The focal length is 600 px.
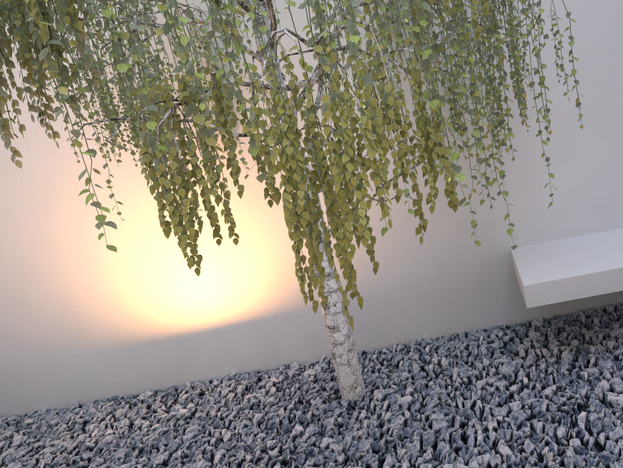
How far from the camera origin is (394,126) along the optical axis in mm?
1535

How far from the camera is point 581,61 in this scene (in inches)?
109

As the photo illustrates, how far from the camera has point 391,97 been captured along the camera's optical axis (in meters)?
1.53

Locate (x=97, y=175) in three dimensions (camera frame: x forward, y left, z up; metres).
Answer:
(3.45, 1.05, 0.29)

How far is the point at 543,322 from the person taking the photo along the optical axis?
2972 millimetres

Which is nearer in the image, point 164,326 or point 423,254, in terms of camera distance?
point 423,254

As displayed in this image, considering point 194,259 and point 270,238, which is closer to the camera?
point 194,259

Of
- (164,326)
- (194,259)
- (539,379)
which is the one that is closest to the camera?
(194,259)

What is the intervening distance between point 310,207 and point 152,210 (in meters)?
1.89

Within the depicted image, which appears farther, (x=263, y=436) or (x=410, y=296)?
(x=410, y=296)

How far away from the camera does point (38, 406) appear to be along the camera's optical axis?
3818mm

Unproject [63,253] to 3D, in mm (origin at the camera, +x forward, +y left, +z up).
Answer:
(3584, 1254, -111)

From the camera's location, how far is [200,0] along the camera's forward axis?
3.15 m

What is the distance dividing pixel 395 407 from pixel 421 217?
115 centimetres

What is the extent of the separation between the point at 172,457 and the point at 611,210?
233 centimetres

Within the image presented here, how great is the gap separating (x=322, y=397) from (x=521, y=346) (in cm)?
97

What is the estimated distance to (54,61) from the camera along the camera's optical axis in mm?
1739

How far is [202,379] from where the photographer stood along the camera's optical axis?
140 inches

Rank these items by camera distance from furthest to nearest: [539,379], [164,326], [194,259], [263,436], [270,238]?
[164,326], [270,238], [263,436], [539,379], [194,259]

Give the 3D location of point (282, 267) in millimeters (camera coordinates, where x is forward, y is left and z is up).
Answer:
(3328, 146, -182)

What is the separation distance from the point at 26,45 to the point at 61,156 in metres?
1.67

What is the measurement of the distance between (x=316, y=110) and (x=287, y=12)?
4.65 ft

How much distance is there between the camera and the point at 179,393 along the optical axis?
11.4 ft
